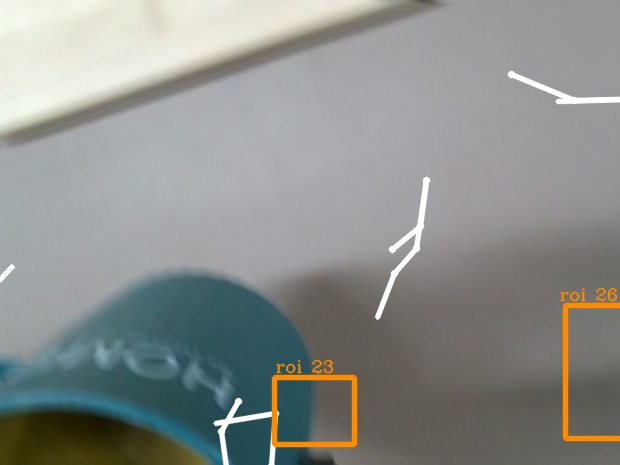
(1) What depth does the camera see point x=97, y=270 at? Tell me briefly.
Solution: Roughly 30.4 centimetres.
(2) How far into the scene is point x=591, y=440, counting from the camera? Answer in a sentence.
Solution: Its depth is about 26.6 centimetres.
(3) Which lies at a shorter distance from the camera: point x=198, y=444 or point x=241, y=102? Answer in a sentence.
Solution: That's point x=198, y=444.
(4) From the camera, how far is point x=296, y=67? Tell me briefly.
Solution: 27.7 centimetres or so.
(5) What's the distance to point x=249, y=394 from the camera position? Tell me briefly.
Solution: Maybe 14.0 centimetres.
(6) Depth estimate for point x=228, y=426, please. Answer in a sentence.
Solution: I'd say 12.5 centimetres.
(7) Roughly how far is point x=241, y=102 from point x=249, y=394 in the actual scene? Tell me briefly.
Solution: Looks like 17.0 centimetres.
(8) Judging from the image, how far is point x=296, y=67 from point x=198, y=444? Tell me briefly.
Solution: Looks like 19.2 centimetres.
